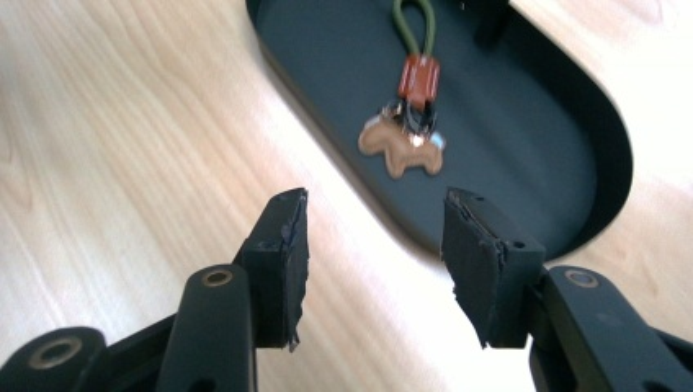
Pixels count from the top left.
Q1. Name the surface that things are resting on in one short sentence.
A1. Things are resting on a light wood-grain surface.

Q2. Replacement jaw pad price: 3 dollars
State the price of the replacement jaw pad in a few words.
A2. 3 dollars

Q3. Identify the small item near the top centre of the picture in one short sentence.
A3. It is a keychain with a green cord loop and a brown animal-shaped charm.

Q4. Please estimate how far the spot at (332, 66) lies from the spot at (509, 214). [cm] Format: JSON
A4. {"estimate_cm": 16}

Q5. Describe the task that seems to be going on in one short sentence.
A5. A gripper with open jaws seems to be either about to pick up a keychain from a tray or to have just placed it there.

